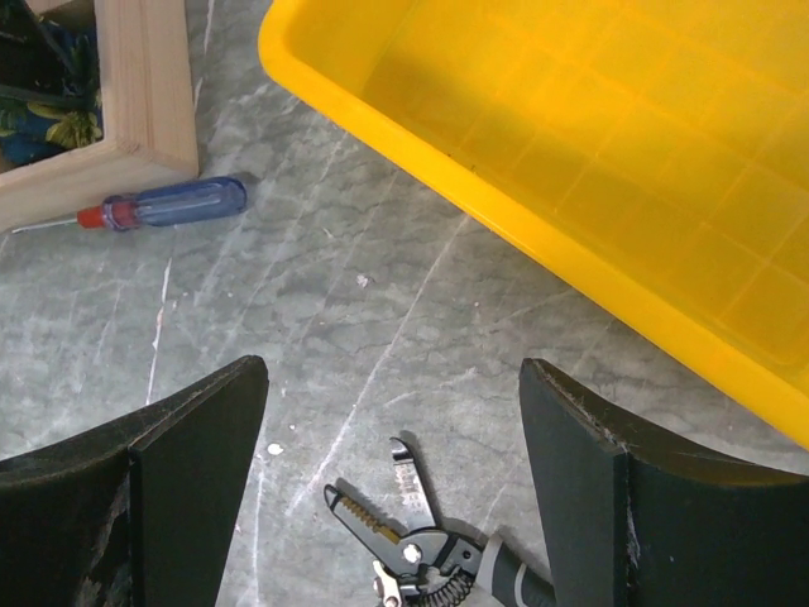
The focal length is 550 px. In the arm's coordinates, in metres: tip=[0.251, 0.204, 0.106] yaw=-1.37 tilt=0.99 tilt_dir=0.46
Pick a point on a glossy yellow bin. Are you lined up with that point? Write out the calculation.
Glossy yellow bin: at (688, 144)
Going straight down, the gripper lands at: (481, 358)
Error right in the image ≈ 0.084 m
Error up in the image ≈ 0.084 m
Image right, in the arm's axes = (cos(yaw), sin(yaw)) = (cos(-1.37), sin(-1.37)) = (0.199, -0.980)
Image up, in the arm's axes = (-sin(yaw), cos(yaw)) = (0.980, 0.199)
Move = error right * image right + error up * image up = 0.084 * (0.199, -0.980) + 0.084 * (0.980, 0.199) = (0.099, -0.066) m
New position = tip + move = (0.251, 0.204) + (0.099, -0.066) = (0.350, 0.138) m
Distance to move = sqrt(0.099^2 + (-0.066)^2) = 0.119 m
Lined up (within 0.02 m)? 0.119 >= 0.02, so no
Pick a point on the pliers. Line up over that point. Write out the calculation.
Pliers: at (431, 563)
Going straight down, the gripper lands at: (481, 358)
Error right in the image ≈ -0.020 m
Error up in the image ≈ -0.088 m
Image right, in the arm's axes = (cos(yaw), sin(yaw)) = (cos(-1.37), sin(-1.37)) = (0.199, -0.980)
Image up, in the arm's axes = (-sin(yaw), cos(yaw)) = (0.980, 0.199)
Move = error right * image right + error up * image up = -0.020 * (0.199, -0.980) + (-0.088) * (0.980, 0.199) = (-0.090, 0.002) m
New position = tip + move = (0.251, 0.204) + (-0.090, 0.002) = (0.161, 0.206) m
Distance to move = sqrt((-0.090)^2 + 0.002^2) = 0.090 m
Already lined up (within 0.02 m)? 0.090 >= 0.02, so no
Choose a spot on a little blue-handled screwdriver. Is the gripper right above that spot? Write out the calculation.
Little blue-handled screwdriver: at (211, 199)
Going straight down, the gripper lands at: (481, 358)
Error right in the image ≈ -0.134 m
Error up in the image ≈ 0.078 m
Image right, in the arm's axes = (cos(yaw), sin(yaw)) = (cos(-1.37), sin(-1.37)) = (0.199, -0.980)
Image up, in the arm's axes = (-sin(yaw), cos(yaw)) = (0.980, 0.199)
Move = error right * image right + error up * image up = -0.134 * (0.199, -0.980) + 0.078 * (0.980, 0.199) = (0.050, 0.147) m
New position = tip + move = (0.251, 0.204) + (0.050, 0.147) = (0.301, 0.351) m
Distance to move = sqrt(0.050^2 + 0.147^2) = 0.155 m
Lined up (within 0.02 m)? 0.155 >= 0.02, so no
